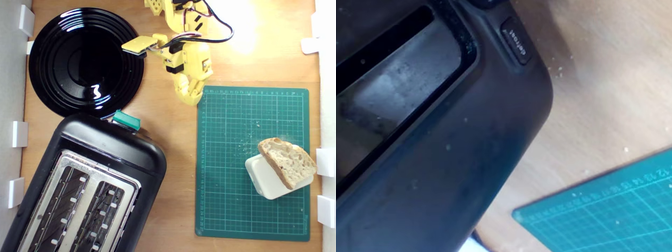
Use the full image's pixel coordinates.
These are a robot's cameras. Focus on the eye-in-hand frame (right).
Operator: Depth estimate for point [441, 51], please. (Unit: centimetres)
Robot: 21.3 cm
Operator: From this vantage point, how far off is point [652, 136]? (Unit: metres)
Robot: 0.317 m
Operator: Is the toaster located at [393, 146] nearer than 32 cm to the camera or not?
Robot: yes
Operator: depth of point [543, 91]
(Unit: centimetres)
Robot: 27.8 cm
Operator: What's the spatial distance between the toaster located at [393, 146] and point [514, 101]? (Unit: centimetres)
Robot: 9.0 cm
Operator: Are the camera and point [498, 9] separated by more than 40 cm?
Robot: no
